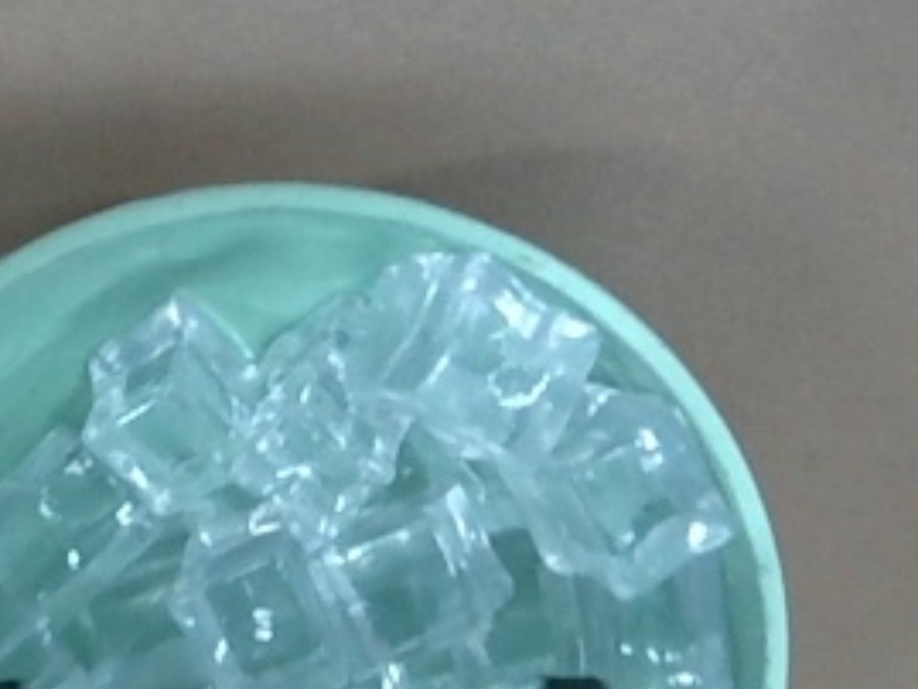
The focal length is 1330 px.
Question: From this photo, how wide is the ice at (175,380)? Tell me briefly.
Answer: Looks like 0.025 m.

